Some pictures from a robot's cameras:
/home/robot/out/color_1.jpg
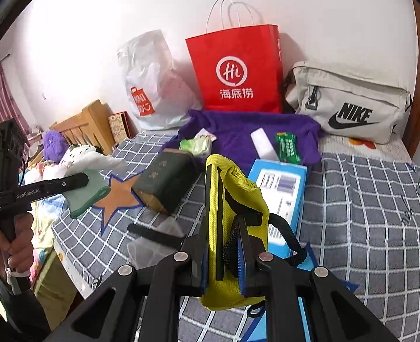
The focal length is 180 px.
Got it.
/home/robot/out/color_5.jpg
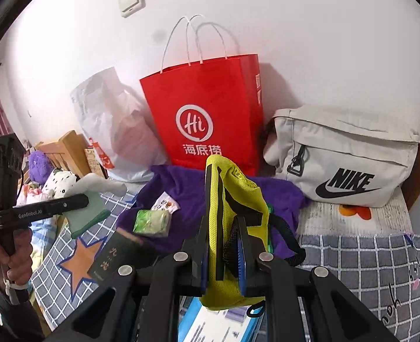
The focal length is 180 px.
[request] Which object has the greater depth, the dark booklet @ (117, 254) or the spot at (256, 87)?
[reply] the spot at (256, 87)
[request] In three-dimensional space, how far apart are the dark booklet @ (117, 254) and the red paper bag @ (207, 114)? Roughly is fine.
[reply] 31 centimetres
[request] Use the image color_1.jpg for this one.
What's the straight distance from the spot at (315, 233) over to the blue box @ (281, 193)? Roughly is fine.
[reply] 9 centimetres
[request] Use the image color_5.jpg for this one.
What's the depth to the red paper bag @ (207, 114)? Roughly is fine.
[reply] 33 centimetres
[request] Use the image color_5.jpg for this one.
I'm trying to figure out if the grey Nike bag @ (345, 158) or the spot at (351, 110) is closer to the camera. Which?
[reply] the grey Nike bag @ (345, 158)
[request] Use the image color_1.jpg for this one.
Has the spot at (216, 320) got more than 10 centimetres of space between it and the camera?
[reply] yep
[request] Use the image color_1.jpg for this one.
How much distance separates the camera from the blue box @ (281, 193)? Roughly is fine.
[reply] 23 centimetres
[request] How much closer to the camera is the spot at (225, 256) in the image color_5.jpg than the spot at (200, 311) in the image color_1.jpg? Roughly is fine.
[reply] 10 centimetres
